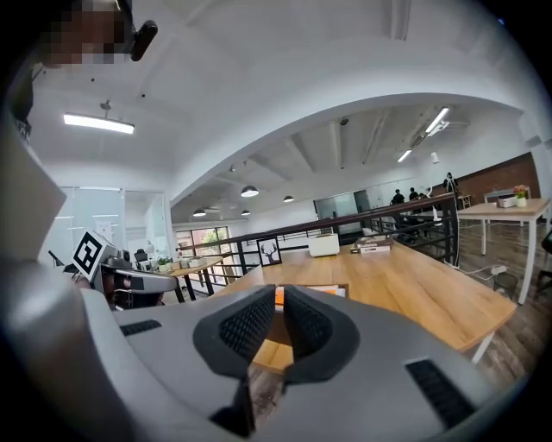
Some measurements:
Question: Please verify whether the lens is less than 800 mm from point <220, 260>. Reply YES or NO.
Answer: NO

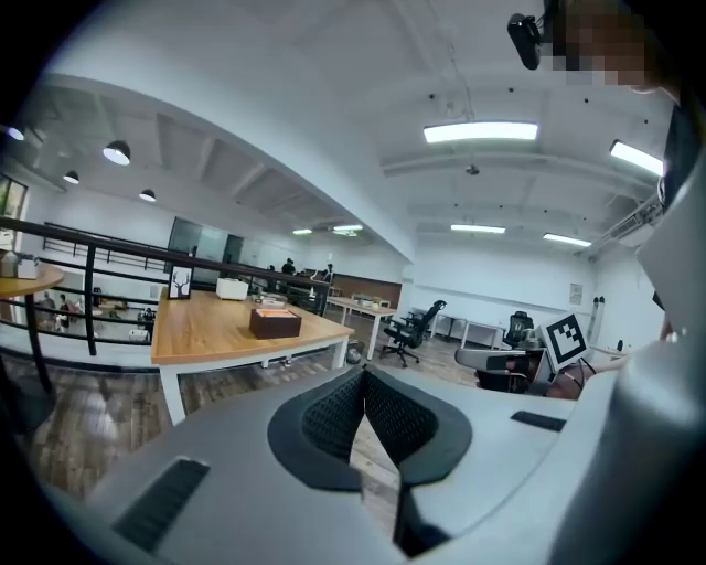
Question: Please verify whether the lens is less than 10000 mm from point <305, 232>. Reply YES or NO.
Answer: YES

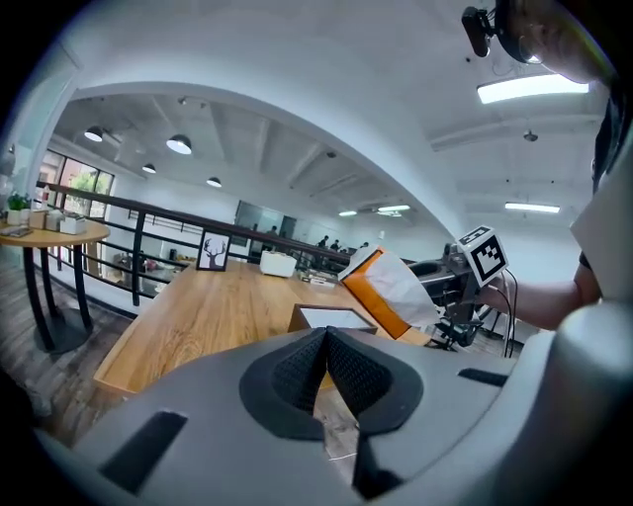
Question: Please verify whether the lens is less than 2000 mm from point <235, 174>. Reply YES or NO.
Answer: NO

